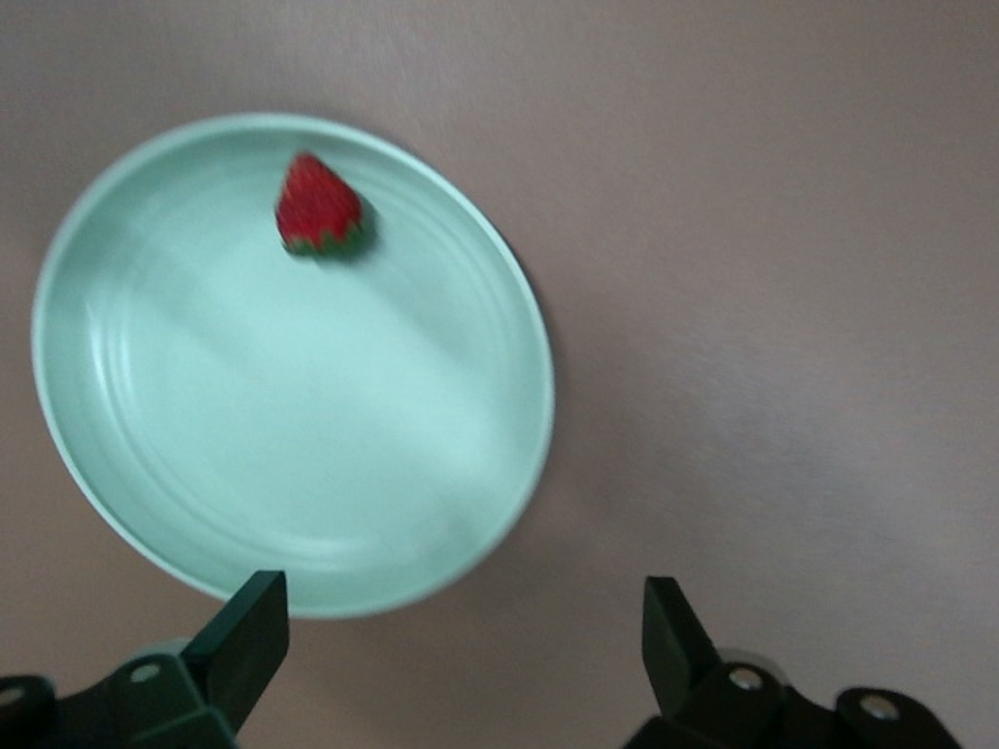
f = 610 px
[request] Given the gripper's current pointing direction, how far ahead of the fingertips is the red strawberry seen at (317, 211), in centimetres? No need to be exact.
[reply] The axial distance from the jaws to the red strawberry seen at (317, 211) is 6 cm.
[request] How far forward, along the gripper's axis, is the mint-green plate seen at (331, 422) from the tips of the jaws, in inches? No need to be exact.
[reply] Measured along the approach axis, the fingertips are short of the mint-green plate seen at (331, 422) by 4 in.
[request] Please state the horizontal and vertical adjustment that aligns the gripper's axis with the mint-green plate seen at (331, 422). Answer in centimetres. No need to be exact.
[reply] The in-plane displacement from the gripper axis to the mint-green plate seen at (331, 422) amounts to 6 cm to the left and 4 cm up.
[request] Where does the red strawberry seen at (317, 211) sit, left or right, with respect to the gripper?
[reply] From the hand's current position, the red strawberry seen at (317, 211) is to the left.
